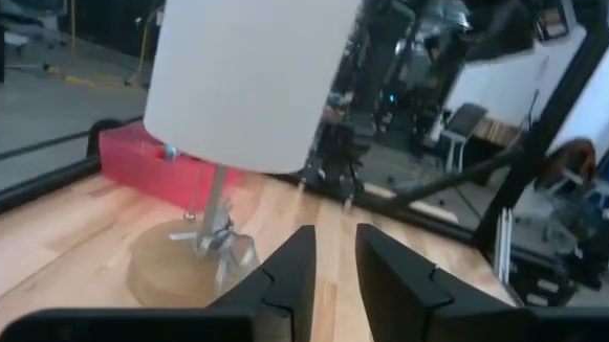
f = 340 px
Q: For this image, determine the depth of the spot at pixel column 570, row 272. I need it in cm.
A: 75.6
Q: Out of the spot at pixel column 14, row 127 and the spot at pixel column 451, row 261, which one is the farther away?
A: spot at pixel column 14, row 127
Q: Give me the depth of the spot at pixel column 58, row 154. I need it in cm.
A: 229.7
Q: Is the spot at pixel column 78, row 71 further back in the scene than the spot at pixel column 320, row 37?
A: Yes.
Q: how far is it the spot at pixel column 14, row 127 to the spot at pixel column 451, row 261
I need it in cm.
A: 297.8
